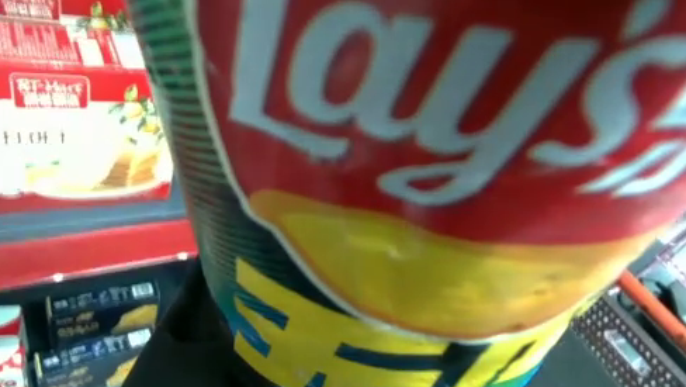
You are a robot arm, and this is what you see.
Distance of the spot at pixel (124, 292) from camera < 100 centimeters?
yes
